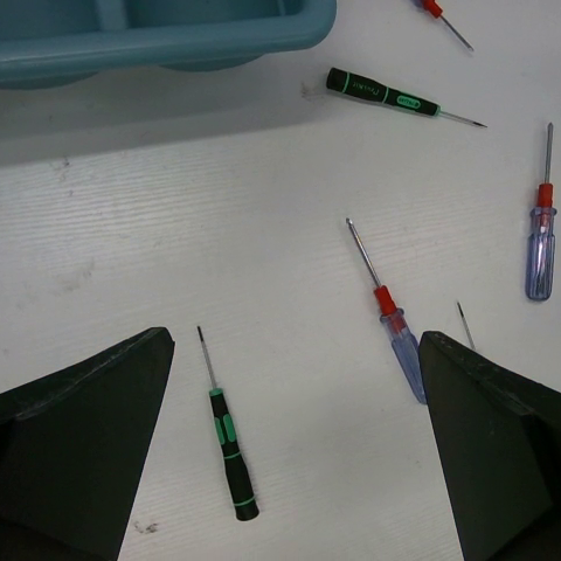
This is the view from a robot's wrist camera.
**Question:** find the forward offset of the green-and-black screwdriver at (237, 473) from the fingertips along the tool axis
I need it in metres. Just the number.
**Answer:** 0.024

**Question:** From this vantage point, how far off is the blue-handled screwdriver at (403, 339) in metres? Just the number.
**Answer:** 0.362

**Question:** Would you need to slide right to line up with the green-and-black screwdriver at (237, 473)?
**Answer:** no

**Question:** lateral offset of the blue-handled screwdriver at (403, 339) from the end effector's fingertips. I need it in metres. Just the number. Use signs: + is right.
**Answer:** 0.077

